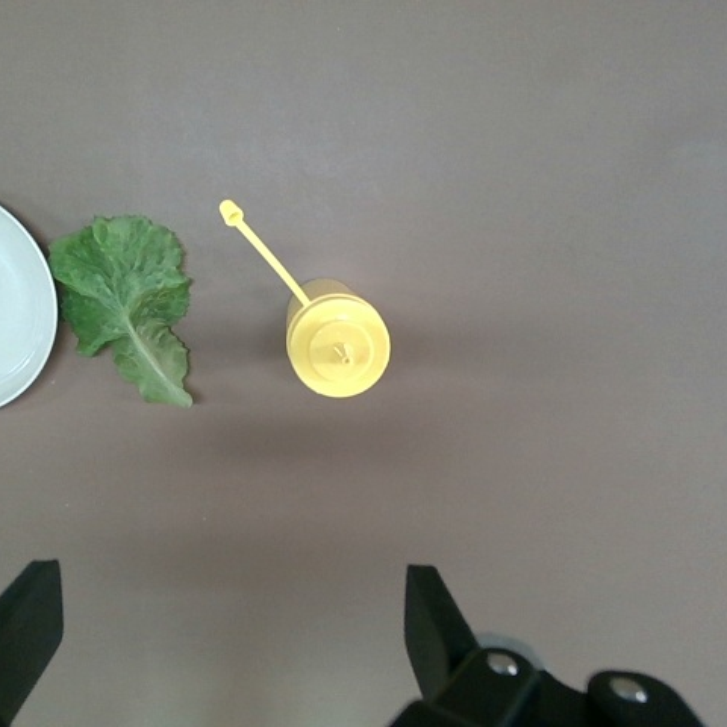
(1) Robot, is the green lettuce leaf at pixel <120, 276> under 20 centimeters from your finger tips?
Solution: No
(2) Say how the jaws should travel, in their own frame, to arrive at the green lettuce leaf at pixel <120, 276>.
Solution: Left by 119 millimeters, up by 96 millimeters and forward by 348 millimeters
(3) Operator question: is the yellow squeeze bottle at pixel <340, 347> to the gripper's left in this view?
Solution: No
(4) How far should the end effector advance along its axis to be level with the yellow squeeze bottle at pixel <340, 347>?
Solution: ~189 millimeters
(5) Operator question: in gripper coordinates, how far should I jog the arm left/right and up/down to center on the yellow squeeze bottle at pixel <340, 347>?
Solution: Right by 49 millimeters and up by 49 millimeters
